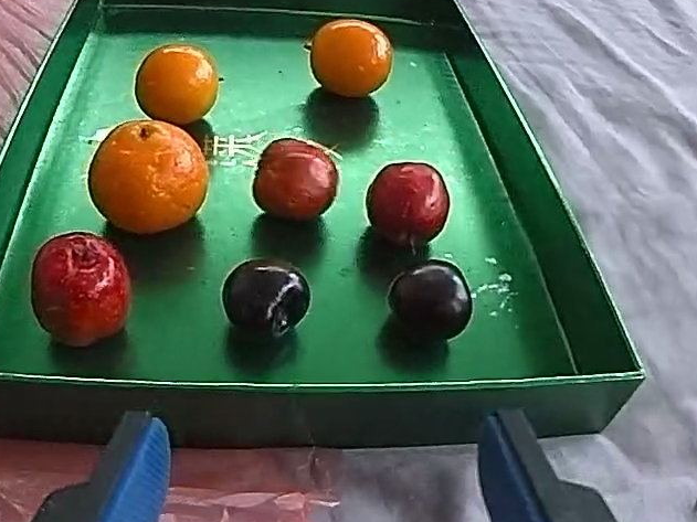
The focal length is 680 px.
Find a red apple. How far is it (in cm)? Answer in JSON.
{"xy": [81, 291], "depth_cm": 20.1}
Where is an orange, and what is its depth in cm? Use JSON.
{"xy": [149, 172], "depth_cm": 23.6}
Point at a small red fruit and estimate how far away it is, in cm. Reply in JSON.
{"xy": [296, 172], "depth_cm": 25.2}
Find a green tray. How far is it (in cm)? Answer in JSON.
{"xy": [541, 347], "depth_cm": 24.1}
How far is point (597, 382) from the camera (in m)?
0.196
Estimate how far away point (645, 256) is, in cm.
27.3
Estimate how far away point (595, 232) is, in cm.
28.1
